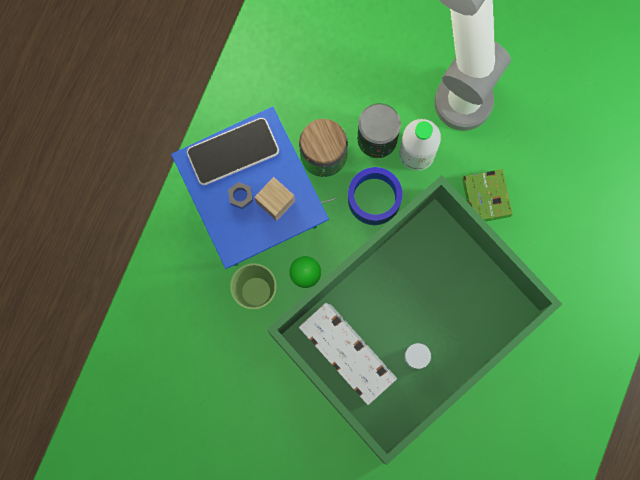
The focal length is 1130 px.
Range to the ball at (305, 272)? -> Roughly 6.5 ft
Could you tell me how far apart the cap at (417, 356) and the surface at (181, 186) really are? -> Roughly 1.7 ft
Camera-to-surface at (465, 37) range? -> Roughly 5.6 ft
